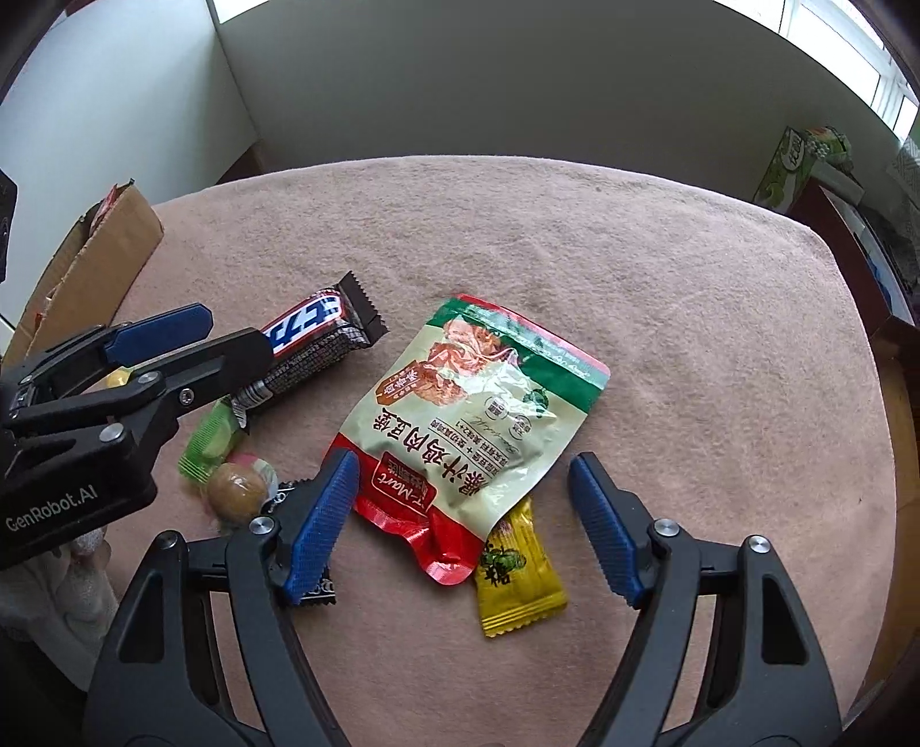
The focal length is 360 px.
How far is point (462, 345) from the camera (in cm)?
12.7
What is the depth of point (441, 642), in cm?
8.9
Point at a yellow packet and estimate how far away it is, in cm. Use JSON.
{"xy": [517, 574], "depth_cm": 9.5}
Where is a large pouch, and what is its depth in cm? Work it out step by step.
Pixel: (471, 414)
Opposite edges: (386, 373), (536, 484)
Apparent size = √((536 - 386)² + (484 - 373)²) = 187 px
Physical size ≈ 6.5 cm
Depth = focal length · physical size / apparent size = 360 · 6.5 / 187 = 12.5 cm
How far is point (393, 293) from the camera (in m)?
0.157
